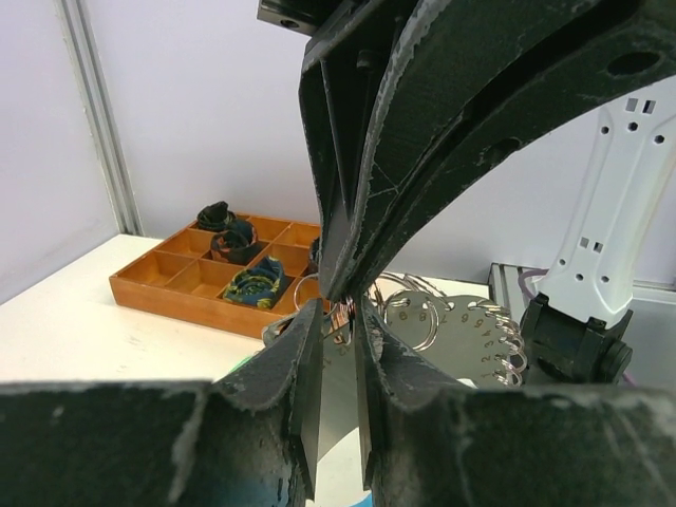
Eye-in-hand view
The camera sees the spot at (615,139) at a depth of 291 millimeters.
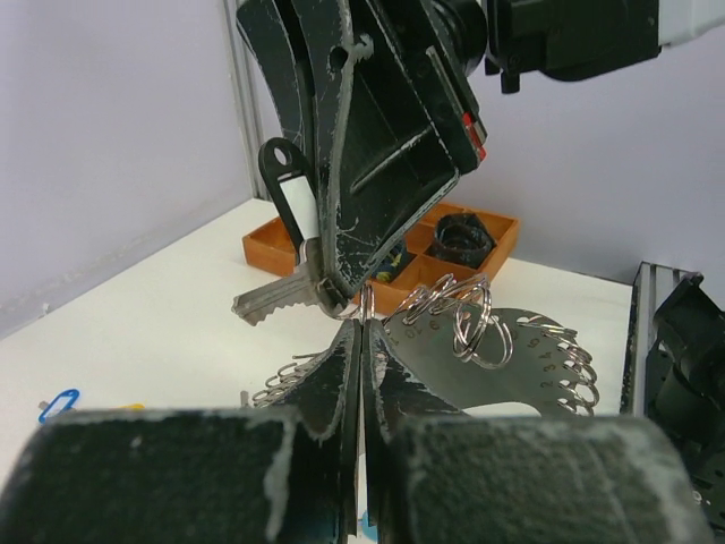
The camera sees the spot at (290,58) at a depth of 162 millimeters.
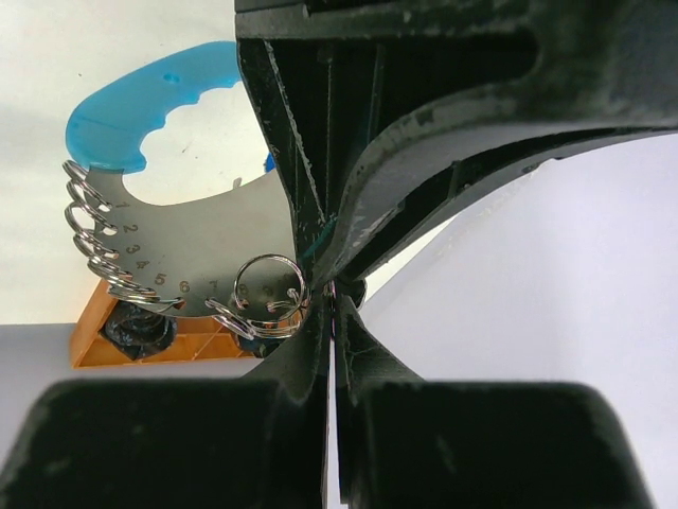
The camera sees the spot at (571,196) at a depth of 630 millimeters.
